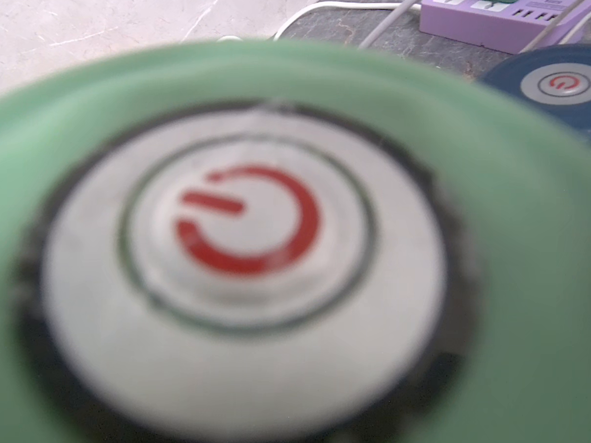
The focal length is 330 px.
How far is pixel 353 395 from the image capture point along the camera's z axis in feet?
0.207

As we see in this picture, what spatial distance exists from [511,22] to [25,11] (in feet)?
1.769

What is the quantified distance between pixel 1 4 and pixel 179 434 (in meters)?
0.522

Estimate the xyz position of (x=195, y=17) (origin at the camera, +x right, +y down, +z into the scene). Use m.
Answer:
(-0.160, -0.300, 0.516)

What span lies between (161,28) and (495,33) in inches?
16.98

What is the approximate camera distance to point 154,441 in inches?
2.85

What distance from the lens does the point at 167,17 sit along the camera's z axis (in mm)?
487

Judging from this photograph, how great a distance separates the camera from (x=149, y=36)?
1.573ft

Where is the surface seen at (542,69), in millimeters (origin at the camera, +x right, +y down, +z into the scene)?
(114, -66, 172)

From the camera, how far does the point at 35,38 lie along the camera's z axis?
15.29 inches

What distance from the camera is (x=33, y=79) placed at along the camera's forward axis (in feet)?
1.317

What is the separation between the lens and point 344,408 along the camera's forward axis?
0.062m

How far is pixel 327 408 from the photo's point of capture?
61 millimetres

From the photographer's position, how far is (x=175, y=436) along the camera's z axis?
0.059m

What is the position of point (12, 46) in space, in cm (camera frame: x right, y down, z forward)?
(-35.1, -20.3, 37.5)
